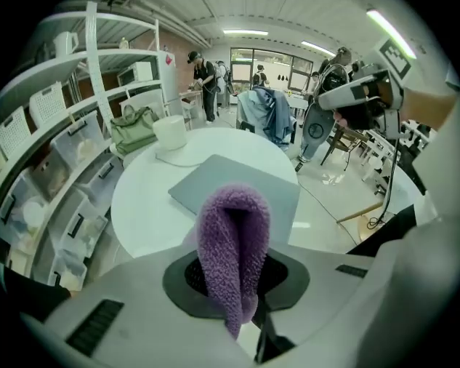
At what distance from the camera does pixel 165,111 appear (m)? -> About 1.397m.
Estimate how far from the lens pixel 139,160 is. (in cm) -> Close to 30.3cm.
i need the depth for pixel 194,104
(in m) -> Maybe 2.082m.
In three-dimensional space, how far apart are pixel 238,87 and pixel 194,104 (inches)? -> Straight line: 136.3in.
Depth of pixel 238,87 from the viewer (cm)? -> It's 401.3cm away.
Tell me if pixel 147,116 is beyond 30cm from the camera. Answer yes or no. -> yes
